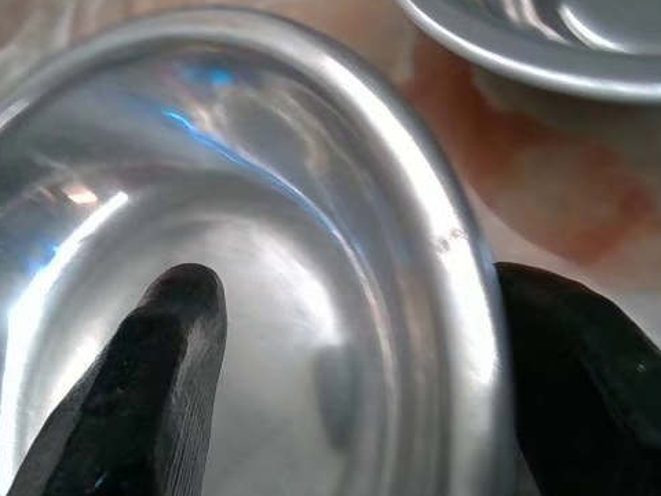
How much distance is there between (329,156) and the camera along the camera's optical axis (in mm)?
111

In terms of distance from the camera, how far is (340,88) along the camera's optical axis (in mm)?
100

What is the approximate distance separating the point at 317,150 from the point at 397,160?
28 millimetres

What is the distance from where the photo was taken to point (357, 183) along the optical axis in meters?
0.104

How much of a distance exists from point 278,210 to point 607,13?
0.278 feet

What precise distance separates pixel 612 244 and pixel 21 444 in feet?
0.502

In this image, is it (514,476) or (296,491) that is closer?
(514,476)

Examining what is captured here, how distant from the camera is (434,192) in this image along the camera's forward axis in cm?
8.6

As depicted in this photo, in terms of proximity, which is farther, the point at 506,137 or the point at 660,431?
the point at 506,137

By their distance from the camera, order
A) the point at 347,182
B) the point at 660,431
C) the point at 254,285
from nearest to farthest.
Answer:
the point at 660,431 → the point at 347,182 → the point at 254,285

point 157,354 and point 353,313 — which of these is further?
point 353,313

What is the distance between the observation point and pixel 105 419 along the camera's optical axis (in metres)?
0.060

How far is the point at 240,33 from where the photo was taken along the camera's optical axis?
114 millimetres

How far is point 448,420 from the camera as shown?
0.234ft

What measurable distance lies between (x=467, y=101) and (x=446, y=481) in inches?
3.62

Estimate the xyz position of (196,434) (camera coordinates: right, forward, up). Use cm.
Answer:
(-1.8, 7.4, -2.5)

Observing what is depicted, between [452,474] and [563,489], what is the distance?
0.057ft

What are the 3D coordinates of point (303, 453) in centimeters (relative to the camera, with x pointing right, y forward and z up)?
(-0.6, 11.7, -4.3)

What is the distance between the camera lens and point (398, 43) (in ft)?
0.483

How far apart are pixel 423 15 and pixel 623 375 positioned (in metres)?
0.065

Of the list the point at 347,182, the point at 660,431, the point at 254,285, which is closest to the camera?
the point at 660,431

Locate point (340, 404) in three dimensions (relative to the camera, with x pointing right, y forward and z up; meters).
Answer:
(0.002, 0.116, -0.032)

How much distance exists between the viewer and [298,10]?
17.1 cm
